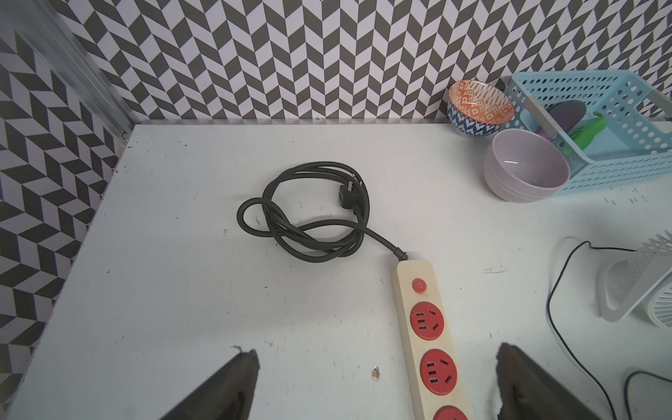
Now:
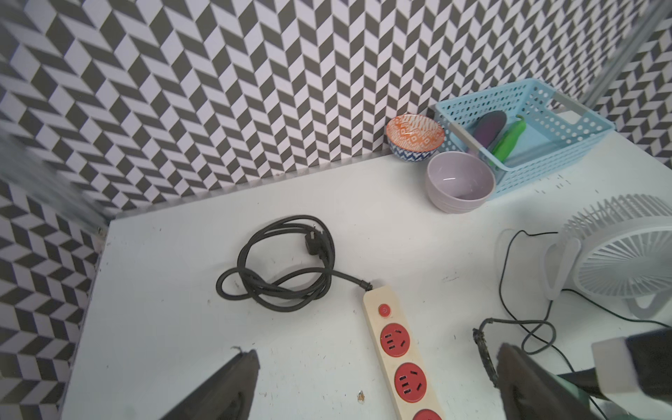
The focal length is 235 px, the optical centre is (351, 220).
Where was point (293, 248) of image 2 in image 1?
[324, 197]
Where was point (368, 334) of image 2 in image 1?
[393, 308]
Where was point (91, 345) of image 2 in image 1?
[97, 244]
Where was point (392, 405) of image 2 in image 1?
[409, 391]
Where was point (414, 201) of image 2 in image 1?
[465, 179]
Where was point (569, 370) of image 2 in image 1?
[616, 401]
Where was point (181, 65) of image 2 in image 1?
out of view
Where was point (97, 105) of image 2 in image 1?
out of view
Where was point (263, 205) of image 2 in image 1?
[297, 146]
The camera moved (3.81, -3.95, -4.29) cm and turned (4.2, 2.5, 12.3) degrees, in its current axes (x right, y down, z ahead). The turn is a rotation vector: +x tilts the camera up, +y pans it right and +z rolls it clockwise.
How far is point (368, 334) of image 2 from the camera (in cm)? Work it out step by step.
In image 1: (393, 308)
Lens distortion: small, but non-square pixels can throw off triangulation
Estimated depth ≈ 32.4 cm
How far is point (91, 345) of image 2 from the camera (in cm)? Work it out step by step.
In image 1: (97, 244)
Lens distortion: small, but non-square pixels can throw off triangulation
Estimated depth ≈ 31.7 cm
